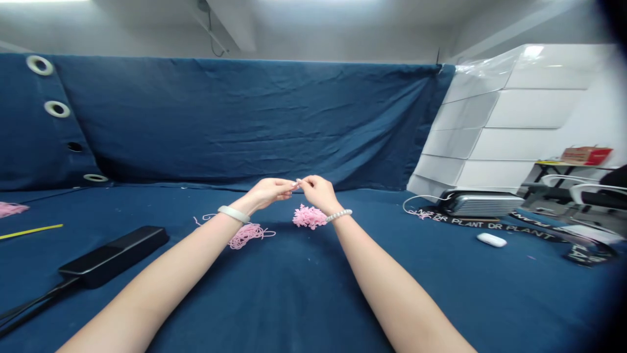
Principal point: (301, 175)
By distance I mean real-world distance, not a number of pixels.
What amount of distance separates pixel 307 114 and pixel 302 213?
50.8 cm

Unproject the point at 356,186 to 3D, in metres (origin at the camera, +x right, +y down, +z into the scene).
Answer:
(0.278, 0.071, 0.781)

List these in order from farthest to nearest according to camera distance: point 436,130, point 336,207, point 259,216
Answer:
point 436,130
point 259,216
point 336,207

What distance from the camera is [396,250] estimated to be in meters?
0.39

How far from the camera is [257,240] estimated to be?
382 millimetres

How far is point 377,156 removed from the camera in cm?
69.8

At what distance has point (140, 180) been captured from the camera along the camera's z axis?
0.71m

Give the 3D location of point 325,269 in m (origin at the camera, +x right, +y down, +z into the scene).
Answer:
(0.047, 0.246, 0.304)

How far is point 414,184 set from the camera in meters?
0.76

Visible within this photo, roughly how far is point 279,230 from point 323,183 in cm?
22.9

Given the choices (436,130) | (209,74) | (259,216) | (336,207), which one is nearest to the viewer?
(336,207)

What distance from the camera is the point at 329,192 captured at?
1.047ft

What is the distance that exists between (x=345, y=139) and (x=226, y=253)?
647mm

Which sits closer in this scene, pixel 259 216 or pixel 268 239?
pixel 268 239

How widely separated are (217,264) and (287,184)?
0.25 meters

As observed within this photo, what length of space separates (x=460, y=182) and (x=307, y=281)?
0.65 meters

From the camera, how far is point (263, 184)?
33.5cm

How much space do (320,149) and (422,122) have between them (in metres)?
0.44

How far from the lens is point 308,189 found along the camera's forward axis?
32.5 cm

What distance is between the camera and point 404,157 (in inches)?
28.09

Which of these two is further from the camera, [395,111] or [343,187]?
[343,187]

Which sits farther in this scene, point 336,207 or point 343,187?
point 343,187

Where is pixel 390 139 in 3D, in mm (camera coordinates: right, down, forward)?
(384, -207, 662)
